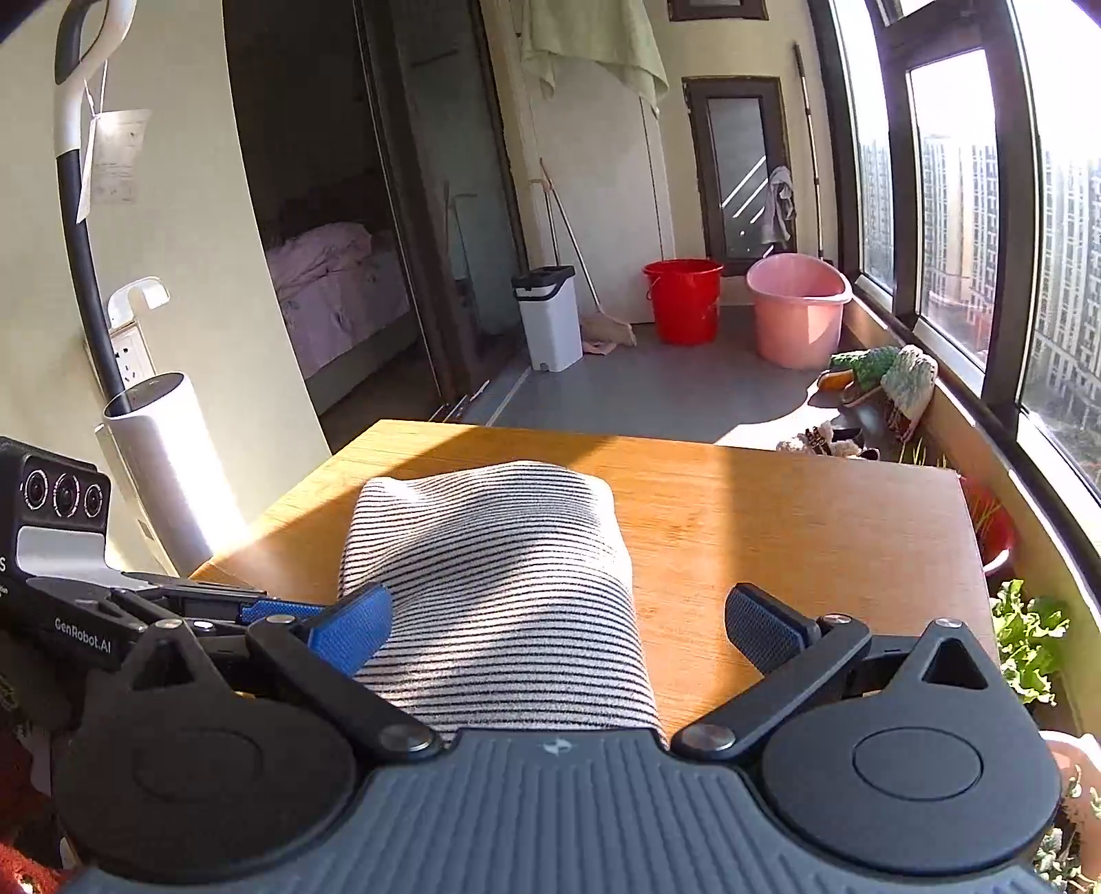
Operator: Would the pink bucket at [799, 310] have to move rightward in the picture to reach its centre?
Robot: No.
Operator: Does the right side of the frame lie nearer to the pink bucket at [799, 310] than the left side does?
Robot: Yes.
